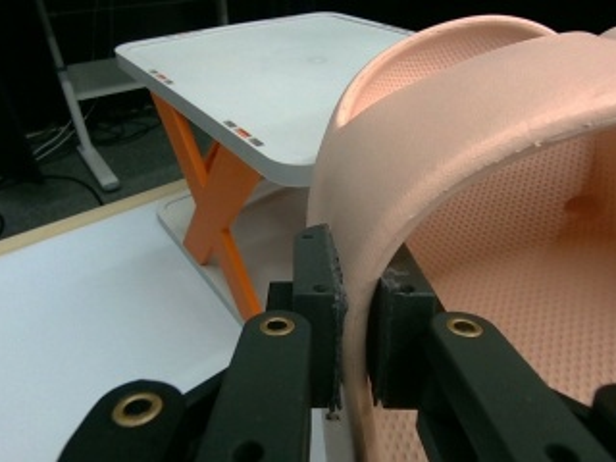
The spot at column 228, row 272 is at a depth of 31.3 cm.
The depth of the spot at column 101, row 108 is 211.6 cm.
Between the spot at column 326, row 401 and the spot at column 341, row 89, the object deeper in the scene is the spot at column 341, row 89.
The spot at column 197, row 270 is at a depth of 38.5 cm.
The camera's distance to the spot at column 131, row 68 comes out to 31.2 cm.
